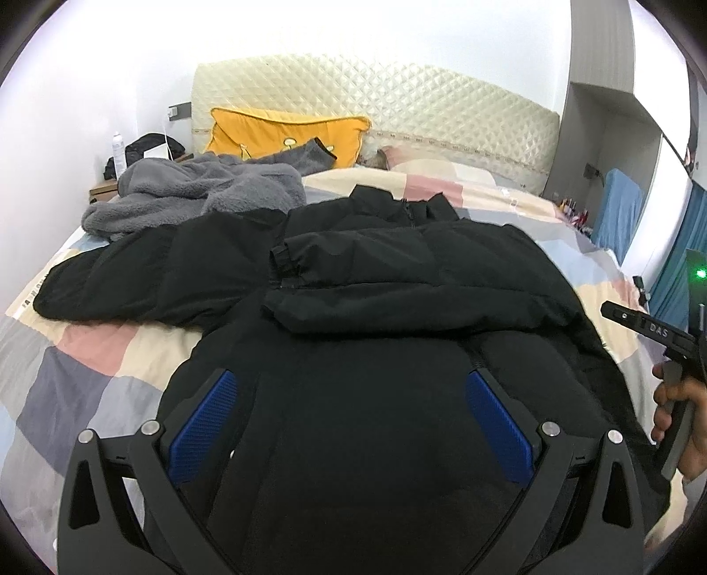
Give me the range from the camera to the point at (482, 438). In cm, please. Round it. Answer in JSON. -> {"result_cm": 16}
Is the camera more than 46 centimetres away from the point at (269, 130)? Answer in JSON. -> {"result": true}
How far away from the viewer does the point at (230, 506) sit? In cm, please. Round it. Answer in JSON. -> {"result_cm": 12}
Hey, which is nearer the camera, the point at (440, 479) or the point at (249, 132)? Answer in JSON. -> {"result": "point at (440, 479)"}
As seen in the photo, which lies farther from the camera: the point at (211, 469) or the point at (200, 295)? Answer in JSON. -> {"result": "point at (200, 295)"}
I want to know how far the point at (200, 295) is from the point at (211, 469). In cm, please. Round it. Answer in JSON. -> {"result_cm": 20}
Distance of the point at (440, 479) relative to the point at (249, 132)? In cm, please. Round it. Answer in JSON. -> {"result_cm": 109}
The point at (482, 438) from the point at (269, 130), distance? In cm, please. Round it. Answer in JSON. -> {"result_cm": 106}
